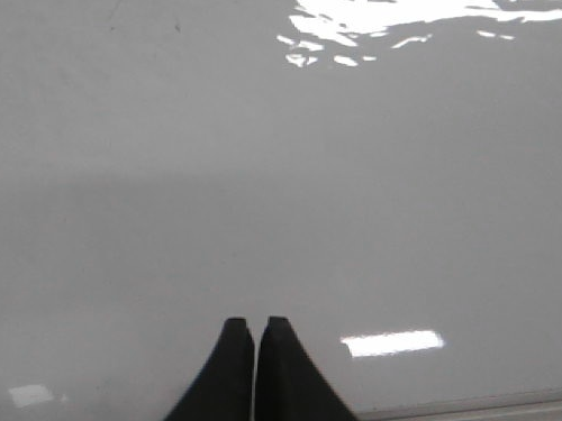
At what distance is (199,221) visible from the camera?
158 millimetres

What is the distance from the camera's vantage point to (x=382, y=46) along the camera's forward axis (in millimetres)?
160

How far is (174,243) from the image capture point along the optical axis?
0.157m

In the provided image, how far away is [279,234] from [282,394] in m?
0.075

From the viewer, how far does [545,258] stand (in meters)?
0.151

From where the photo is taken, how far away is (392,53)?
15.9 centimetres

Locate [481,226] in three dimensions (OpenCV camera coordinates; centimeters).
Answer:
(5.4, 0.4, 15.3)

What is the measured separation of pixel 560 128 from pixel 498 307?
51mm

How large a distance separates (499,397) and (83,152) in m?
0.133

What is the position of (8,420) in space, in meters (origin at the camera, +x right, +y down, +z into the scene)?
(-0.076, 0.058, 0.153)

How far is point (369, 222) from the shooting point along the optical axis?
0.155 m

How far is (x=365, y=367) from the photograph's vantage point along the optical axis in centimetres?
15.1

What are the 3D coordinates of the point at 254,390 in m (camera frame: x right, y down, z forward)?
(-0.005, 0.032, 0.100)

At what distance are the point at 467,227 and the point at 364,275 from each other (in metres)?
0.030

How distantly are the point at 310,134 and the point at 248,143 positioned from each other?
0.059 ft

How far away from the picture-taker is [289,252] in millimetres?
155

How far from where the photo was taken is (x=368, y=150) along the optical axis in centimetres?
15.7

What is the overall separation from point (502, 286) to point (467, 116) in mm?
47
